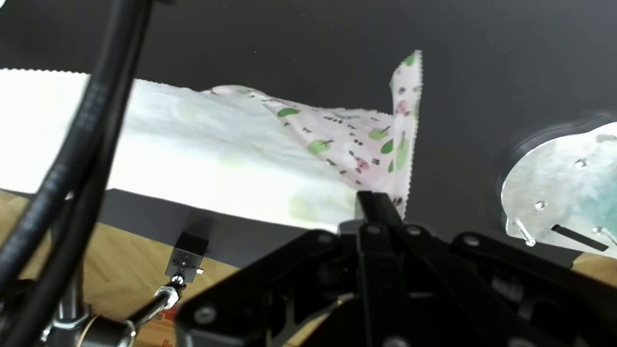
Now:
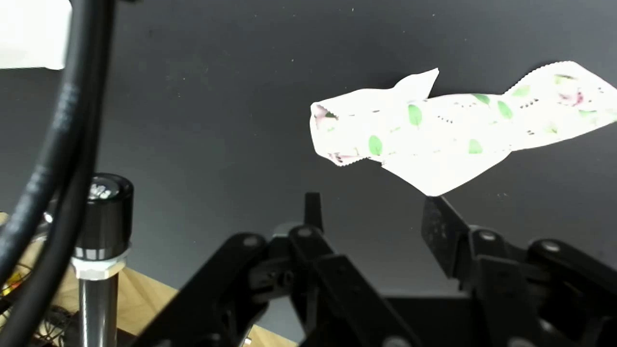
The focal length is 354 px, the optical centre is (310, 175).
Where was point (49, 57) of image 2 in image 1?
out of view
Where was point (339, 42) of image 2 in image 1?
out of view
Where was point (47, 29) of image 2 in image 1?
out of view
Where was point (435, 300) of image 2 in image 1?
on the gripper
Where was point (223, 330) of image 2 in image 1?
on the gripper
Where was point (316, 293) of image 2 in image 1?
on the gripper
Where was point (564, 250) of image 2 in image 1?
on the gripper
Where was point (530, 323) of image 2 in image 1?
on the gripper
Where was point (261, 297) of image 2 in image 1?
on the gripper
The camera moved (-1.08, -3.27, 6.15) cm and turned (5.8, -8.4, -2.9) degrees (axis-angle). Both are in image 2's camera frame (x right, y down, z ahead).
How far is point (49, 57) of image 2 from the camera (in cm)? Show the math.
Same point in image 1: out of view, so can't triangulate
Depth ≈ 37.0 cm
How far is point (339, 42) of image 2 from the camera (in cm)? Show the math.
Same point in image 1: out of view, so can't triangulate
Depth ≈ 33.0 cm
